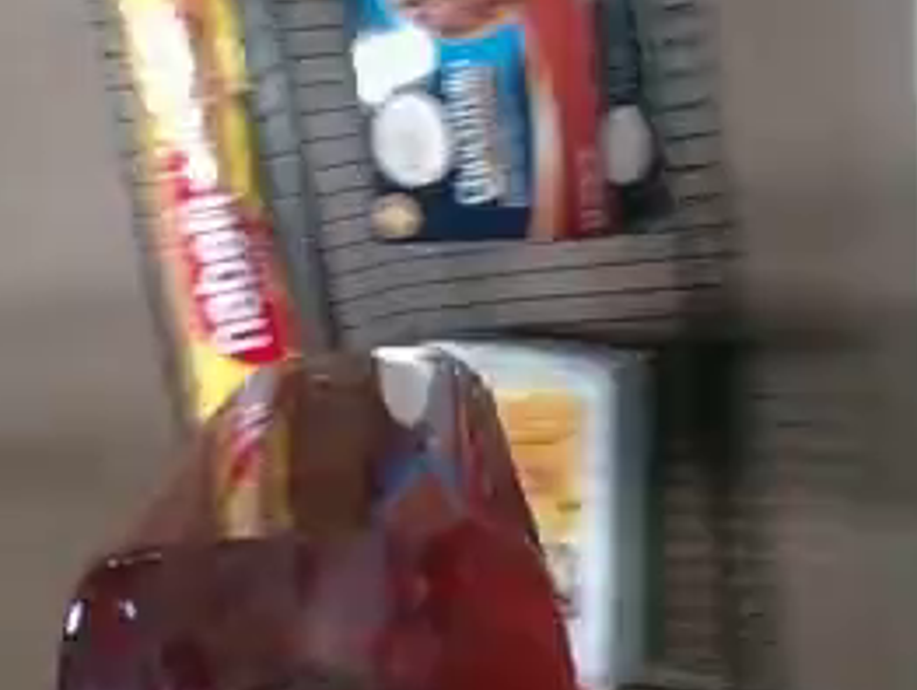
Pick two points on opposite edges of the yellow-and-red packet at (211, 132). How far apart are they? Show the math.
Real size ≈ 3.5 cm
Endpoints: (146, 145), (249, 125)
Size in the image = √((249 - 146)² + (145 - 125)²) = 105 px
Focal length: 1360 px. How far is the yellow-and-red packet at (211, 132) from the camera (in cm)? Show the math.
Distance = focal length · real size / size in the image = 1360 · 3.5 / 105 = 45.3 cm
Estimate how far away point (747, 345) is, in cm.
58.2
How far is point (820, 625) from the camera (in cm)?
59.6
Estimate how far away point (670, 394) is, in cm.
61.1
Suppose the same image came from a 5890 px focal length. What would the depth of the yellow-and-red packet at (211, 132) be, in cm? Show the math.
Distance = focal length · real size / size in the image = 5890 · 3.5 / 105 = 196.3 cm
